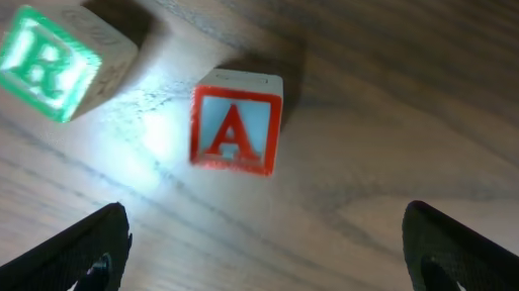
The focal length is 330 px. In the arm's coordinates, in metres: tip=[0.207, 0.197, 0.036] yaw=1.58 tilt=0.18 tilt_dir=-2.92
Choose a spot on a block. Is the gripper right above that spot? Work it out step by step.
Block: at (234, 130)
Spot straight below the gripper: (265, 158)
Error right in the picture: about -0.009 m
Error up in the picture: about 0.024 m
Picture right, in the arm's axes = (cos(yaw), sin(yaw)) = (cos(1.58), sin(1.58)) = (-0.009, 1.000)
Picture up, in the arm's axes = (-sin(yaw), cos(yaw)) = (-1.000, -0.009)
Move = error right * picture right + error up * picture up = -0.009 * (-0.009, 1.000) + 0.024 * (-1.000, -0.009) = (-0.024, -0.009) m
Target = tip + move = (0.207, 0.197) + (-0.024, -0.009) = (0.183, 0.188) m
Distance to move = sqrt((-0.024)^2 + (-0.009)^2) = 0.026 m
Lined up (within 0.02 m)? 0.026 >= 0.02, so no
